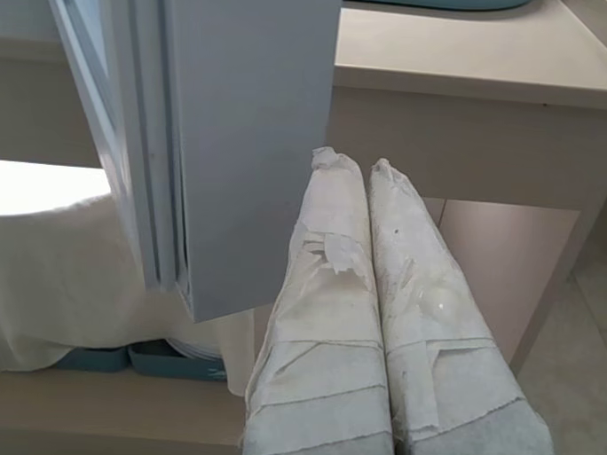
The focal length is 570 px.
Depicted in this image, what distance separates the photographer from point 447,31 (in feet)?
1.417

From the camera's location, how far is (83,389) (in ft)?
2.406

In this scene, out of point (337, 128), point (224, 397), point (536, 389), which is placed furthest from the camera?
point (536, 389)

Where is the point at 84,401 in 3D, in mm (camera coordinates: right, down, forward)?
(-277, 220, 724)

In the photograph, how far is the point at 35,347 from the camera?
0.713 m

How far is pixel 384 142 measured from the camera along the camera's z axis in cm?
41.1

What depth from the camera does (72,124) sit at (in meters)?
0.415

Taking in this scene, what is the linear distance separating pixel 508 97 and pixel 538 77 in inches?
0.96

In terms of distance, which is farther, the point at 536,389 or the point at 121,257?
the point at 536,389

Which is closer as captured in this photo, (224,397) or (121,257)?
(121,257)

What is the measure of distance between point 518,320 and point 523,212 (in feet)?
0.346

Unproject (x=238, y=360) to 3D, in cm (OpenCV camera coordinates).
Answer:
(-7.6, 15.4, 65.9)

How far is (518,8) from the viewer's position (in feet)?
1.597

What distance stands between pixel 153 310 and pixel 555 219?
449 millimetres

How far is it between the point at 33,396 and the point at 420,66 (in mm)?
631

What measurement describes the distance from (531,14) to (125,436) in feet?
2.087

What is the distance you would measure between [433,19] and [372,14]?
0.049 meters

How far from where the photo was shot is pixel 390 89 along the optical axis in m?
0.377

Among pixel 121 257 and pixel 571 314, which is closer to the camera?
pixel 121 257

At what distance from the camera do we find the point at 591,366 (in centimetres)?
131.1

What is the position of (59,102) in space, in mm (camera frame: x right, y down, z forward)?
(-172, -88, 402)

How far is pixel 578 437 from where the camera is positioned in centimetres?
117.8

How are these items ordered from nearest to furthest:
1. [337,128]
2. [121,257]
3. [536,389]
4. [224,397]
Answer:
1. [337,128]
2. [121,257]
3. [224,397]
4. [536,389]
